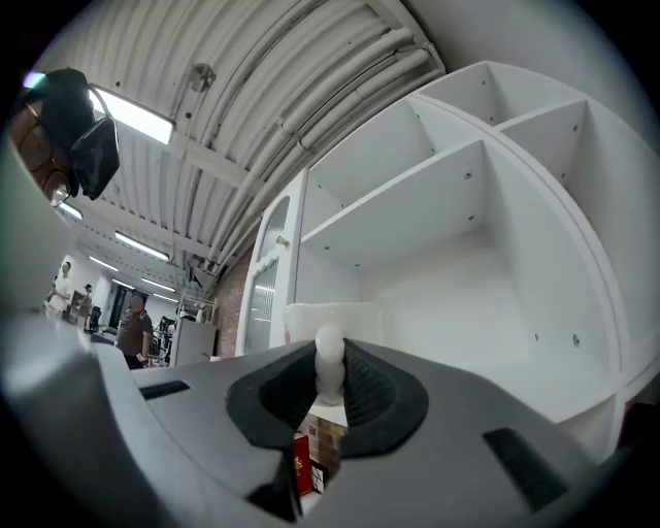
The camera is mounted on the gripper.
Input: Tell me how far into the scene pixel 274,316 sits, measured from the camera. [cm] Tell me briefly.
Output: About 29 cm from the camera.
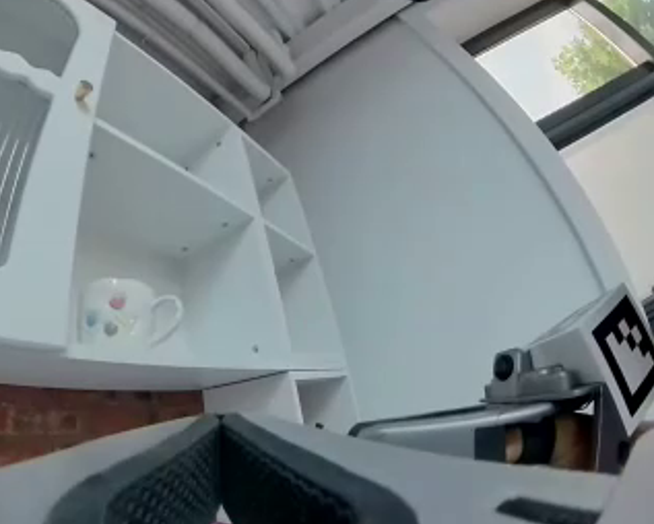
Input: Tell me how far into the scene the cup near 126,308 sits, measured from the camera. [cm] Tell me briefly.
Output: About 29 cm from the camera.
